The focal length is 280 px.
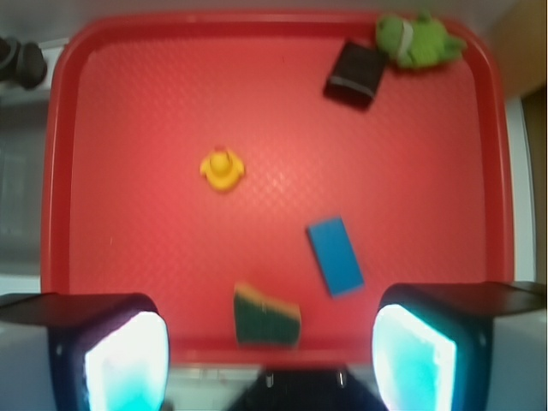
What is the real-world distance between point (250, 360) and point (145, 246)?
0.438 feet

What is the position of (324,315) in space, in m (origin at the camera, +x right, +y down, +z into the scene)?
(0.056, 0.093, 0.246)

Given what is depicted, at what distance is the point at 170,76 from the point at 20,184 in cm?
18.3

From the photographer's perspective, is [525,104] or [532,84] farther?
[525,104]

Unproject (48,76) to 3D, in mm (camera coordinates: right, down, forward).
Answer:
(-216, -135, 267)

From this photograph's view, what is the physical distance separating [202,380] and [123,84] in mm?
284

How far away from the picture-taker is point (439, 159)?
25.5 centimetres

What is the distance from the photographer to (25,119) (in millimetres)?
264

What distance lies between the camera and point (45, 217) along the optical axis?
9.41 inches

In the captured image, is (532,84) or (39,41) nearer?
(532,84)

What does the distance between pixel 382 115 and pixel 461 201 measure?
0.11 m

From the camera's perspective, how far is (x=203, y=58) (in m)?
0.26

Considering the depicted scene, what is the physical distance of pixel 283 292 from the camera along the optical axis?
248 mm

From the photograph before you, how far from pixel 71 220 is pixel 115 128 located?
94 millimetres

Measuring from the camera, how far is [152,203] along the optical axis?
25.3 cm

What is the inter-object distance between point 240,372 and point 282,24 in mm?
317

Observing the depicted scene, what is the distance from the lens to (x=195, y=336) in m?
0.24

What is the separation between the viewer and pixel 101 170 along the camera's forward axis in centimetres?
25.5

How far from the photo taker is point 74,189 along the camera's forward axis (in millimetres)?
254

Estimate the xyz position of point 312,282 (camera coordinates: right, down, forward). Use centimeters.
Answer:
(4.6, 6.5, 24.8)
